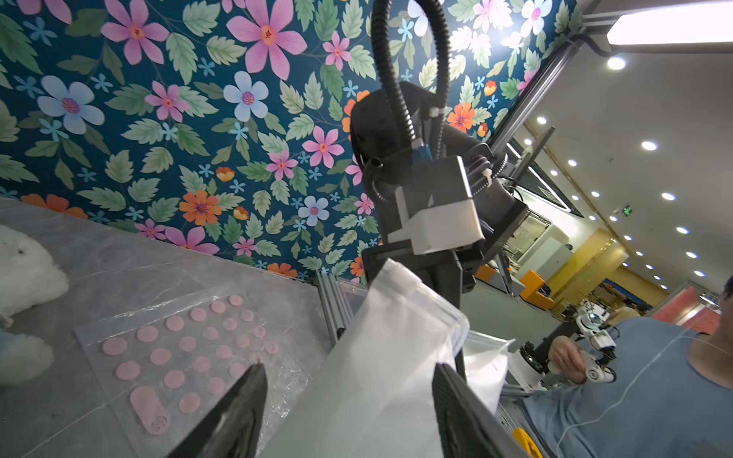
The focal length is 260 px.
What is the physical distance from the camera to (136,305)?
437 mm

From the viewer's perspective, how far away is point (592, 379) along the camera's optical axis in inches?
28.65

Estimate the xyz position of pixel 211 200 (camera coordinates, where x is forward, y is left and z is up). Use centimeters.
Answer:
(61.3, 34.0, 6.6)

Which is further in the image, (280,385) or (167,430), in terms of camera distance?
(280,385)

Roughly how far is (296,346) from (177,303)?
0.245m

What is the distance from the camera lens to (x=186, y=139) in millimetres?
538

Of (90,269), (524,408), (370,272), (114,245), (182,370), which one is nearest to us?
(370,272)

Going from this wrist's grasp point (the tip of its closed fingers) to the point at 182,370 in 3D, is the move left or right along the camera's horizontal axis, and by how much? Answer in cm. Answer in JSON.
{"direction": "left", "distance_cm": 26.4}

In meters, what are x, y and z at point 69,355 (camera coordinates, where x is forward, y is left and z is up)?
(0.335, 0.374, -0.155)

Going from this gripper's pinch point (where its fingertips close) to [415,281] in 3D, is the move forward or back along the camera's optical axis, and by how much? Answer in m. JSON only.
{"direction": "forward", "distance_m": 0.037}

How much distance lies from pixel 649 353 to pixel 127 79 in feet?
4.465

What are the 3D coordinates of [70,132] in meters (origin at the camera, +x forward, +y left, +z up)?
(0.473, 0.526, 0.170)

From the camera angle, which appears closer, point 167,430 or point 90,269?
point 167,430

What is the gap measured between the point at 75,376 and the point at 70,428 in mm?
61

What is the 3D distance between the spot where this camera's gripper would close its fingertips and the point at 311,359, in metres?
0.507

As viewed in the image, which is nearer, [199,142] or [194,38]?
[194,38]

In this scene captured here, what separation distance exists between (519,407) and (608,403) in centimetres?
24.0

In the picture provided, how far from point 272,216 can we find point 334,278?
0.299 m

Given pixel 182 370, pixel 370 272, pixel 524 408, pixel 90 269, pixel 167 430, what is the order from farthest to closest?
pixel 524 408 > pixel 90 269 > pixel 182 370 > pixel 167 430 > pixel 370 272

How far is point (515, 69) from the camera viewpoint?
26.13 inches

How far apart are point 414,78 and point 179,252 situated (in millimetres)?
661

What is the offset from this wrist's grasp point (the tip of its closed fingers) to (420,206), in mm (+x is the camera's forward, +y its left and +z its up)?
(31, -32, 61)

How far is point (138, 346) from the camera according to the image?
388 mm

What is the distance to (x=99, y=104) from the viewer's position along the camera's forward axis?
0.466 meters

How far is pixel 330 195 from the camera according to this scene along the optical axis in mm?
707

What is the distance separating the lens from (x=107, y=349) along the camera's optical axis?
36.4 cm

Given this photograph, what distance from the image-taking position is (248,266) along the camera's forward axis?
2.384 ft
